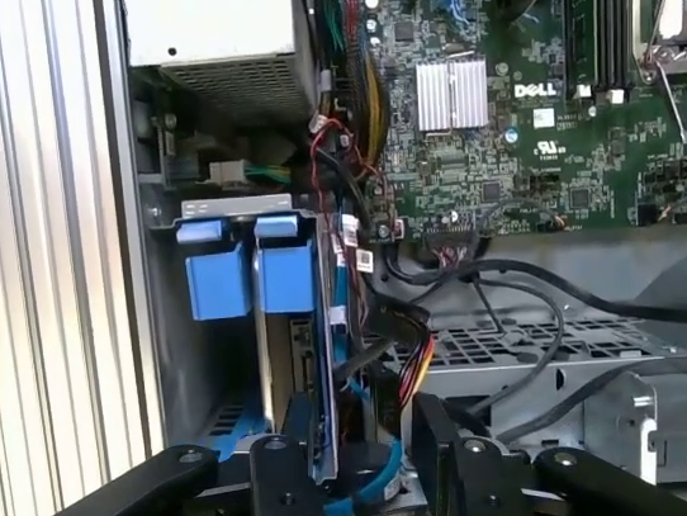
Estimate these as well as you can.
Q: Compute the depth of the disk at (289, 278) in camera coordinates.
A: The disk at (289, 278) appears at a camera distance of 201 millimeters.
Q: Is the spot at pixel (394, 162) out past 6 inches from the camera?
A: Yes
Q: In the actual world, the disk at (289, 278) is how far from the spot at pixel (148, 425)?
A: The straight-line distance between the disk at (289, 278) and the spot at pixel (148, 425) is 82 millimeters.
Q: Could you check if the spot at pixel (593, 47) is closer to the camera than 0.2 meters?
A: No
